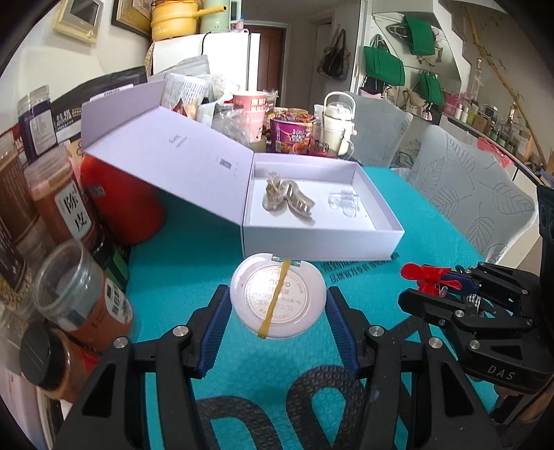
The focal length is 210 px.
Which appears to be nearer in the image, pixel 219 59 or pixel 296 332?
pixel 296 332

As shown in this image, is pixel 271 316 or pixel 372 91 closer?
pixel 271 316

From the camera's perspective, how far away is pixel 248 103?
40.5cm

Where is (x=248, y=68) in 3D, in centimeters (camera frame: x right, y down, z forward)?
(-12.8, -75.9, 75.0)

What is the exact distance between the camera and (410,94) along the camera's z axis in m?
1.56

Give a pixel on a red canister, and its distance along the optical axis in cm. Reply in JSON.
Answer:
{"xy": [121, 204], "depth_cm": 22.2}

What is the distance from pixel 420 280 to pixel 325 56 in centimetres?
241.3

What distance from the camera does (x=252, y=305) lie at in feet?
0.34

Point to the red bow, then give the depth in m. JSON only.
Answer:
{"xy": [427, 275], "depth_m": 0.110}

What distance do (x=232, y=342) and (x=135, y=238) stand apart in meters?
0.20

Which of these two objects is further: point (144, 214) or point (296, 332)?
point (144, 214)

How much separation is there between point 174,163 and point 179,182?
0.114 ft

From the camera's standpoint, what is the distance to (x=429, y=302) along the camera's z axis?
0.281 ft

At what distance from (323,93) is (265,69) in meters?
1.53

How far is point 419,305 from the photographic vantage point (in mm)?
89

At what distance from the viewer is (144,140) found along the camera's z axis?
0.703 ft

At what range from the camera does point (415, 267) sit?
0.389 feet

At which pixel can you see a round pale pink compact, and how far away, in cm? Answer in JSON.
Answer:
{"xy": [277, 307], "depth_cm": 10.1}

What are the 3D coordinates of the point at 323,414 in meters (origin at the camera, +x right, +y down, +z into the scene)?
(0.042, 0.162, 0.136)

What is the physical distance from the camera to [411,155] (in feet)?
5.20
